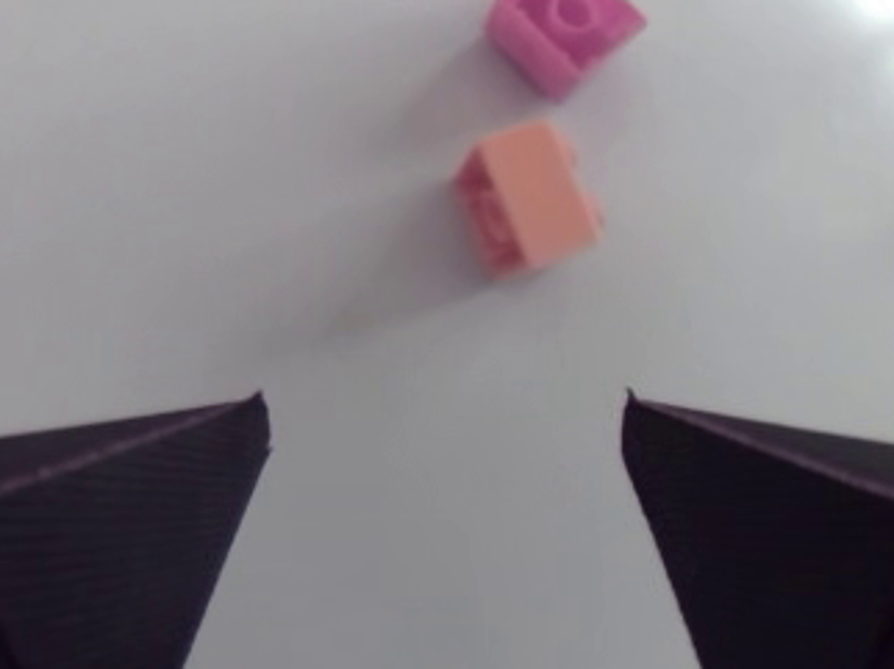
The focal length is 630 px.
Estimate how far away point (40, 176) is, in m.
0.151
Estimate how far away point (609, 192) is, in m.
0.175
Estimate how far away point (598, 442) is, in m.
0.163
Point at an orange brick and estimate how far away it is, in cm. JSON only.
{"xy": [528, 195], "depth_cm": 13.8}
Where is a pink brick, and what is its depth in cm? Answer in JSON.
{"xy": [570, 18], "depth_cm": 16.5}
